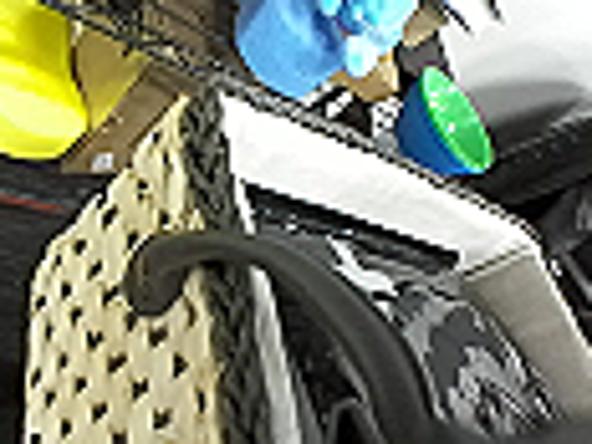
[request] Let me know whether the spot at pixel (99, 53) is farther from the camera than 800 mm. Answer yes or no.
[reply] no
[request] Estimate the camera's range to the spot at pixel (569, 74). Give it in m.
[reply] The spot at pixel (569, 74) sits about 0.977 m away.
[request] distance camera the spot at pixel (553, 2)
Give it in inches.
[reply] About 37.5 in from the camera.
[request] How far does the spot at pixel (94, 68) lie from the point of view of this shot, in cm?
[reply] About 57.6 cm.
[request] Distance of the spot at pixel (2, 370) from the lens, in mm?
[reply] Around 741 mm.
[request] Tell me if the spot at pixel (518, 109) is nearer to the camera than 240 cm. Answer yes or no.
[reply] yes
